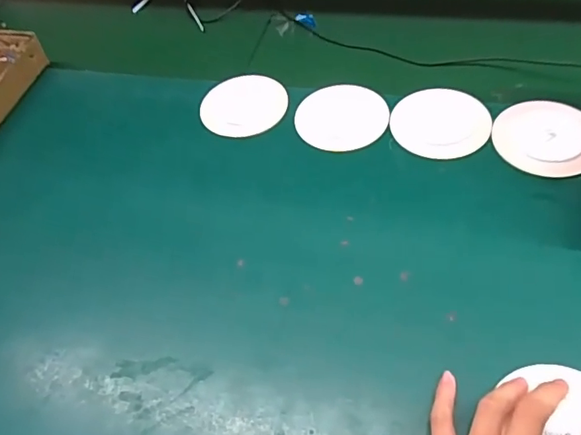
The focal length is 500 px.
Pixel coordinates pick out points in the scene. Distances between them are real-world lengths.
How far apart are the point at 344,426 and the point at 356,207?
0.20 m

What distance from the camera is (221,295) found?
447 millimetres

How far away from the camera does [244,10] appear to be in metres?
0.73

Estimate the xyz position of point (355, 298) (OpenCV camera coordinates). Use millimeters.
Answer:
(56, 70, 432)

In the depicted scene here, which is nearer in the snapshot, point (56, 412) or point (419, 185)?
point (56, 412)

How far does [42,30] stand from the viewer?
748mm

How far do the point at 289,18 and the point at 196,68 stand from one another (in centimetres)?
16.1

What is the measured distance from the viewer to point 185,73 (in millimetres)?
651

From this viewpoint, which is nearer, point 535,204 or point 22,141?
point 535,204

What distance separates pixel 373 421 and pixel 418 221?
0.19 meters

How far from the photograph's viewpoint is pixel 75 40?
73.0 centimetres

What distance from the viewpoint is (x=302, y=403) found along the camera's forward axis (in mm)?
387

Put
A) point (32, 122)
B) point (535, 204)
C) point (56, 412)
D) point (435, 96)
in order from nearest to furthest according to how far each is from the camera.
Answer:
point (56, 412)
point (535, 204)
point (435, 96)
point (32, 122)

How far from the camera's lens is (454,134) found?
1.709 ft

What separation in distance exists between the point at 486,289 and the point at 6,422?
41.2 centimetres

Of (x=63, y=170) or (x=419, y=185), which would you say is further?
(x=63, y=170)

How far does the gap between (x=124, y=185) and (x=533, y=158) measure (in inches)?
16.39

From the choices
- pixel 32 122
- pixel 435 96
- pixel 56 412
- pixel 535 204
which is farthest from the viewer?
pixel 32 122

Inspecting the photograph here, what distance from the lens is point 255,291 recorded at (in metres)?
0.45

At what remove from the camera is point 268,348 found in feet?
1.37

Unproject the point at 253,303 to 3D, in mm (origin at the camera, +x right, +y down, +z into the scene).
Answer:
(-33, 76, 441)

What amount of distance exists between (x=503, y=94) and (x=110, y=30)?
56.2 cm

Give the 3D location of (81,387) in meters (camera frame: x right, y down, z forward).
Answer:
(-0.173, 0.141, 0.416)
